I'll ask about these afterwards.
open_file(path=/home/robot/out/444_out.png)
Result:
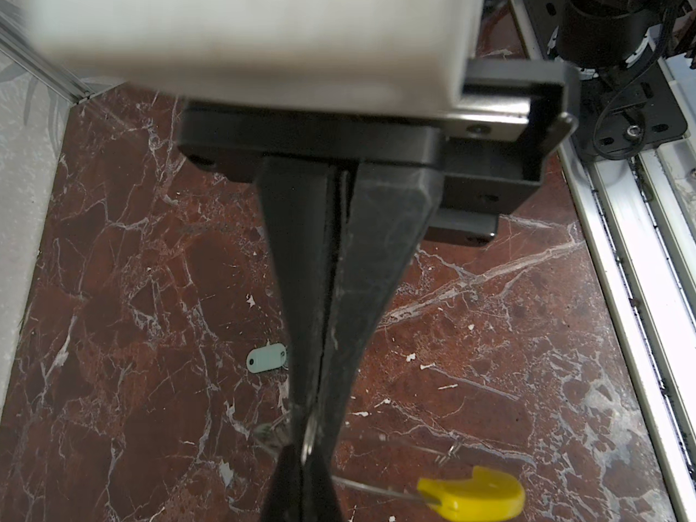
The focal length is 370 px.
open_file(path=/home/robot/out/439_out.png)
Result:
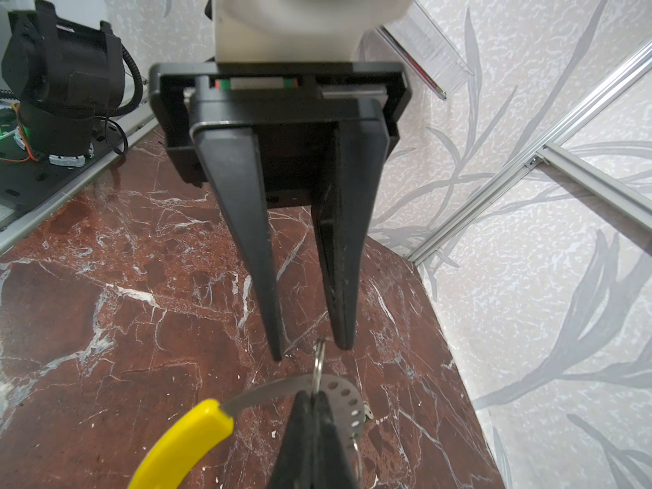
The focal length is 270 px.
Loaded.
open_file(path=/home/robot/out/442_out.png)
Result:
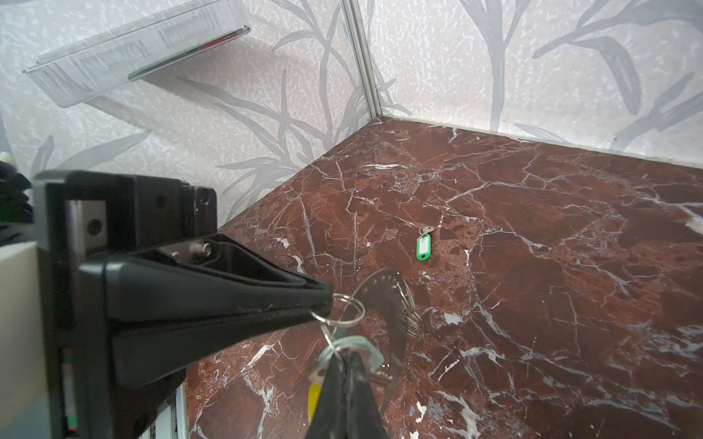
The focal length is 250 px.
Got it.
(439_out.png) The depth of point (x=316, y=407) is 81 millimetres.
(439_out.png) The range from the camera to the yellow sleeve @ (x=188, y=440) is 95 millimetres.
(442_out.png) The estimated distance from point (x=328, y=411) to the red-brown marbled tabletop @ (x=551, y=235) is 394 millimetres.
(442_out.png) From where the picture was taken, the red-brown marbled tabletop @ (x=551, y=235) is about 334 millimetres away.
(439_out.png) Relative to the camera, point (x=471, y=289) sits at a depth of 691 millimetres.
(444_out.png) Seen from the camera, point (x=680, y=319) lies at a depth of 292 millimetres.
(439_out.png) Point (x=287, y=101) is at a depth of 102 millimetres.
